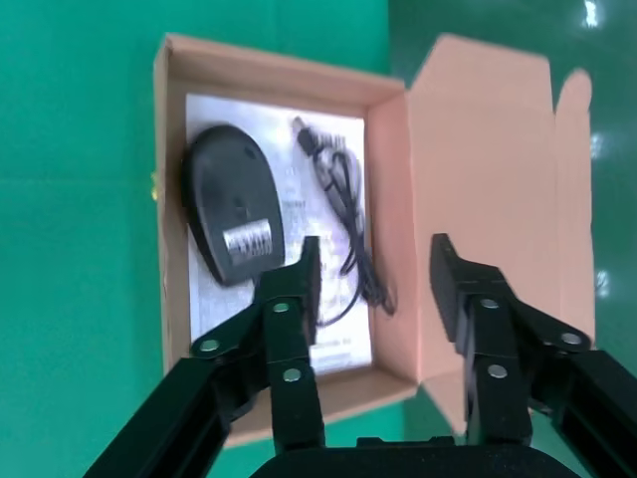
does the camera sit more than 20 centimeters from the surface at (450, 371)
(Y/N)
Y
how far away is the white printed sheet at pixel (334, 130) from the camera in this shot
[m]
Approximately 0.366 meters
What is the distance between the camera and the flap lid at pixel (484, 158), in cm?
Approximately 37.3 centimeters
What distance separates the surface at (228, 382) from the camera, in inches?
Approximately 4.3 inches
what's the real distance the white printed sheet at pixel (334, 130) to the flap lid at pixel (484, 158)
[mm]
Approximately 134 millimeters
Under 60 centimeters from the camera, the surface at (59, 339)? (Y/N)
Y
